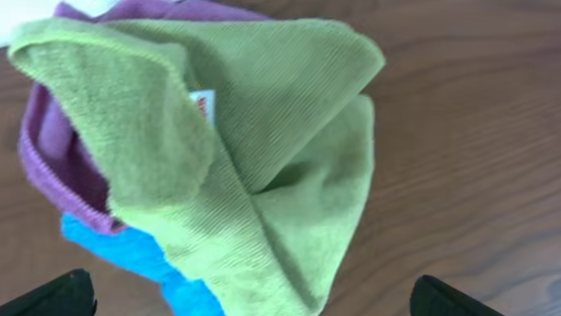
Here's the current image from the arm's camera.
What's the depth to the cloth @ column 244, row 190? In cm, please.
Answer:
17.2 centimetres
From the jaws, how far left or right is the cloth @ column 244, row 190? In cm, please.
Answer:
left by 0.3 centimetres
